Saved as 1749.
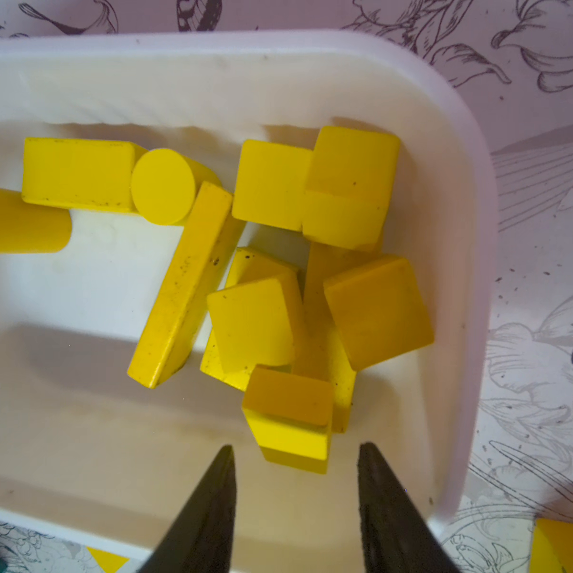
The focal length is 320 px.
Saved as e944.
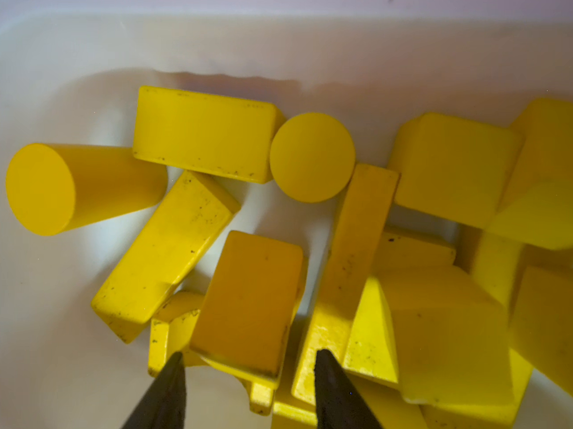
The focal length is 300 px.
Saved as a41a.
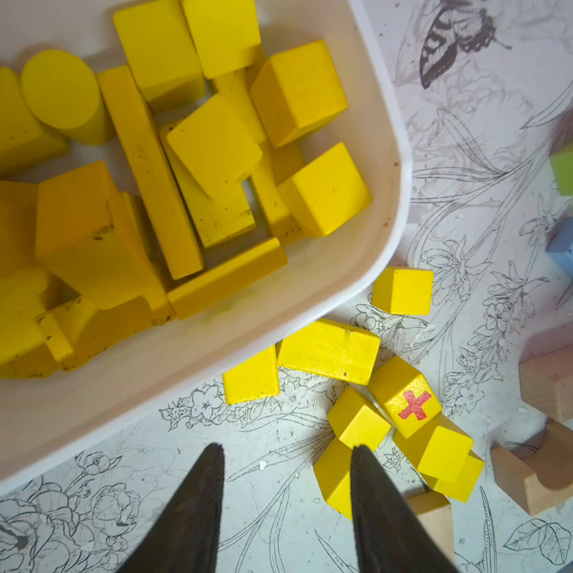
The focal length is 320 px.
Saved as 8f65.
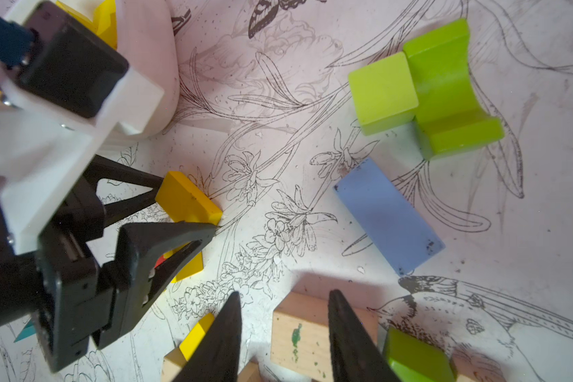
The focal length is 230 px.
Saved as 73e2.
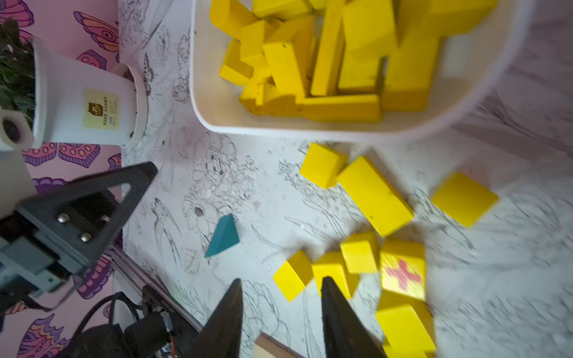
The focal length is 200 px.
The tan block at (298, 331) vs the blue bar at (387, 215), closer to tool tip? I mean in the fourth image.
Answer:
The tan block.
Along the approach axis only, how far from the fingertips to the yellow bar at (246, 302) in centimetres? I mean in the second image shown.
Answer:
1.2 centimeters.
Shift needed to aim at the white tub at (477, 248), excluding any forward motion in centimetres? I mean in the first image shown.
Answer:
4.8 centimeters right, 5.6 centimeters up.
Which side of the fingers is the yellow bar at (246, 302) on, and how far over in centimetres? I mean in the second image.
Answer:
0.2 centimeters left.
